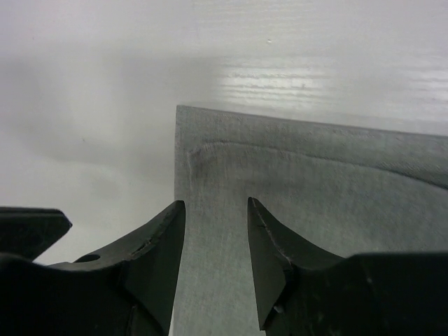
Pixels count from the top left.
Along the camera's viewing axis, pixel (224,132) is 188mm out.
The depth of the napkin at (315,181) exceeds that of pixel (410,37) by 33mm.
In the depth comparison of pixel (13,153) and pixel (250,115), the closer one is pixel (250,115).
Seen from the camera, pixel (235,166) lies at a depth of 190mm.
